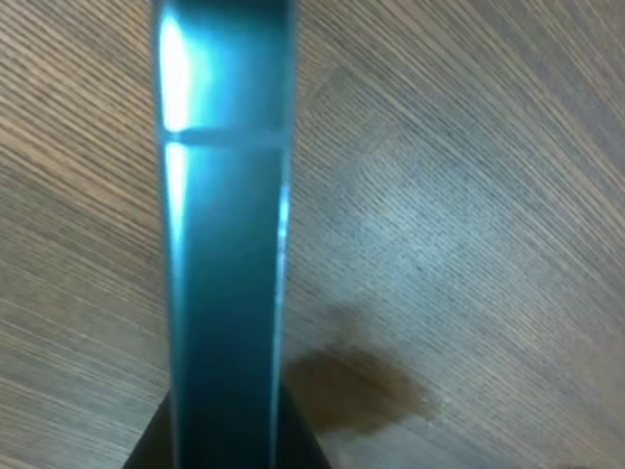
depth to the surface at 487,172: 0.286 m
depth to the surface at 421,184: 0.276 m
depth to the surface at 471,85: 0.261 m
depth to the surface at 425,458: 0.373 m
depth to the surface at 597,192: 0.316 m
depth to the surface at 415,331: 0.319 m
